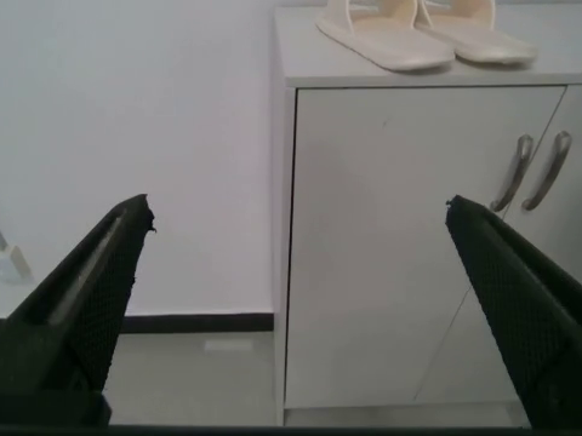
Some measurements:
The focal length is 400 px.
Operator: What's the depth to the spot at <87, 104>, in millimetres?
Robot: 671 mm.
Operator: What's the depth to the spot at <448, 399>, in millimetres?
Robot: 892 mm.
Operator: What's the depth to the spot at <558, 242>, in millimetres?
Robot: 564 mm.
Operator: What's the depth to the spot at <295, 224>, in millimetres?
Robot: 489 mm.
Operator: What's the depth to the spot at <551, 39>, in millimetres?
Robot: 535 mm.
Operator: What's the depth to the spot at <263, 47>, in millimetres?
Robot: 652 mm.
